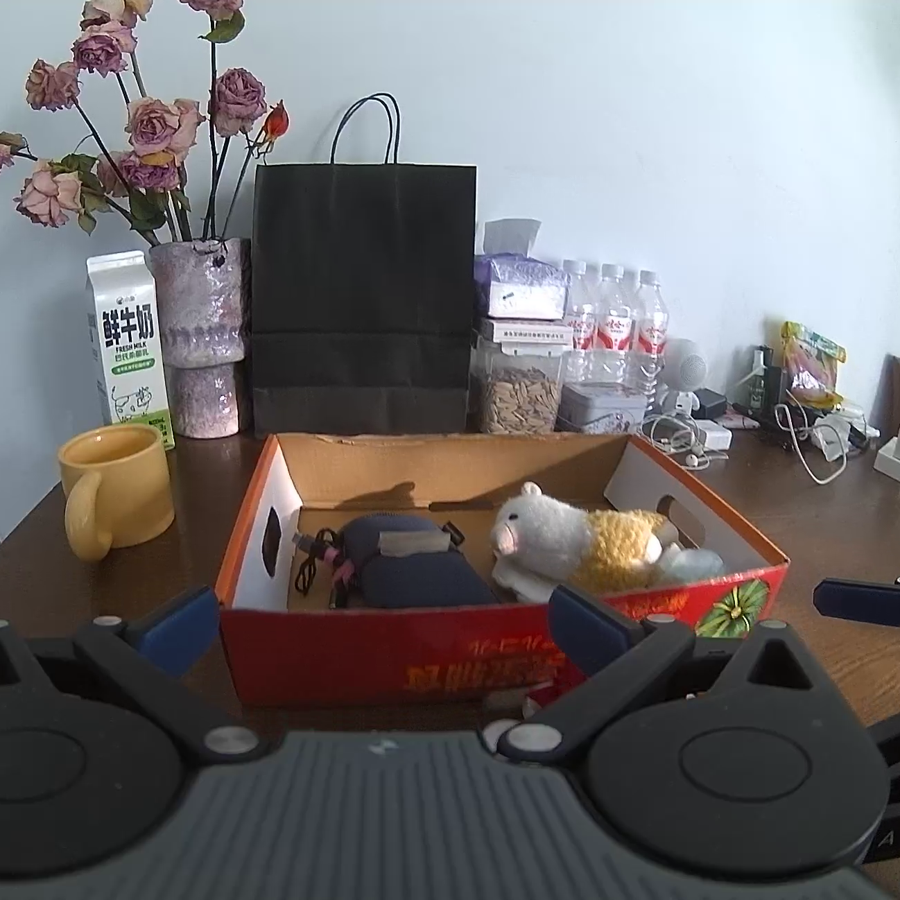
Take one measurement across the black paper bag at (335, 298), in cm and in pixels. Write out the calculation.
True size ≈ 25.5 cm
Endpoints: (251, 298), (475, 300)
Size in pixels = √((475 − 251)² + (300 − 298)²) = 224 px
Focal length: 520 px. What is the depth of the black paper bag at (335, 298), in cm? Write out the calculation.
Distance from the camera = focal length × true size / size in pixels = 520 × 25.5 / 224 = 59.2 cm
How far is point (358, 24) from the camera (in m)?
0.512
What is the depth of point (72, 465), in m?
0.348
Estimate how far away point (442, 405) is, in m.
0.611
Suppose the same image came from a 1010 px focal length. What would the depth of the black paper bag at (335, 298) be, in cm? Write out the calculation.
Distance from the camera = focal length × true size / size in pixels = 1010 × 25.5 / 224 = 115.0 cm
